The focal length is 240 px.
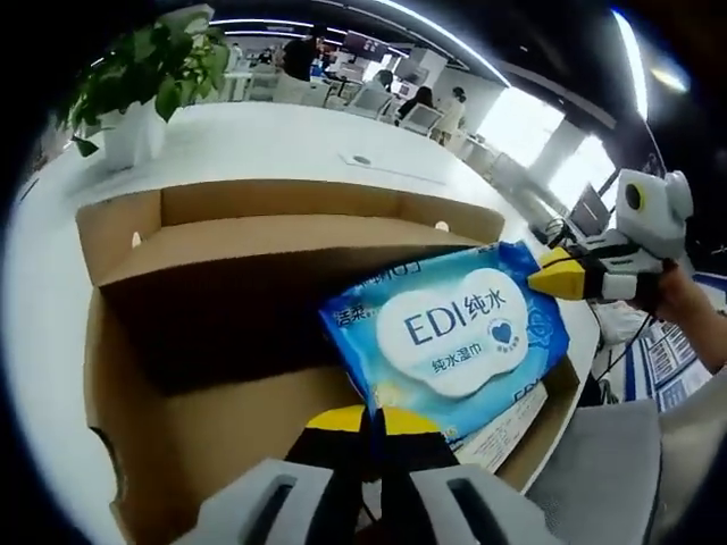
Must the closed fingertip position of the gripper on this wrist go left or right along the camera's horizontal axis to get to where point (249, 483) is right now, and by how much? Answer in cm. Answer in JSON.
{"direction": "left", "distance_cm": 3.1}

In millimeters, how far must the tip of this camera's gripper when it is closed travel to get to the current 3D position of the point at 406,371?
22

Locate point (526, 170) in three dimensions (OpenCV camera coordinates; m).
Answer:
(2.795, -2.311, 3.307)

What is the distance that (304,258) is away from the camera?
11.3 centimetres

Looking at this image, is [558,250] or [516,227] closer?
[558,250]

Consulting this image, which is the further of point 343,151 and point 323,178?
point 343,151

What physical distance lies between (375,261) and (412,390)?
0.249ft

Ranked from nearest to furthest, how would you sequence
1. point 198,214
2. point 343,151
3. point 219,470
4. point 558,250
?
1. point 219,470
2. point 558,250
3. point 198,214
4. point 343,151

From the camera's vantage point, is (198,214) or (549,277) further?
(198,214)

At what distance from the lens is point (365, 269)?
0.460ft

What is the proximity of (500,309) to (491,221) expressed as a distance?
0.114 metres

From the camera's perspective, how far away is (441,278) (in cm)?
15.3

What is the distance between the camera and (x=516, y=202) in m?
2.320

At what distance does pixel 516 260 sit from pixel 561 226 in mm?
1068

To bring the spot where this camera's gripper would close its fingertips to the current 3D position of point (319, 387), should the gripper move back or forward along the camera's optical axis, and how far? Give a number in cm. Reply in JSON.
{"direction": "forward", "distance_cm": 3.3}

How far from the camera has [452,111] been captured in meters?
2.421

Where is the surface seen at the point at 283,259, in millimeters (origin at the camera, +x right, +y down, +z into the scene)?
(-43, -17, 106)

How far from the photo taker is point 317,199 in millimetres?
244

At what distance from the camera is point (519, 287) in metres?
0.157

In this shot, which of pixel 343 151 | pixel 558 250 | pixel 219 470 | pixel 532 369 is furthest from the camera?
pixel 343 151

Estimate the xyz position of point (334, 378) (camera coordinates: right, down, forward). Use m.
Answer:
(-0.029, 0.060, 0.166)

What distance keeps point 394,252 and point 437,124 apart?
11.491ft

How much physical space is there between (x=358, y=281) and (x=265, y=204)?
0.150m

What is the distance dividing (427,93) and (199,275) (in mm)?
3155

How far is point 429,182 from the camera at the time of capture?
1.701 ft

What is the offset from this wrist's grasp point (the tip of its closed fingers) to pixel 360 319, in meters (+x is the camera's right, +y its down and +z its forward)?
(-0.005, -0.037, 0.013)

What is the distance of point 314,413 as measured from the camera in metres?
0.144
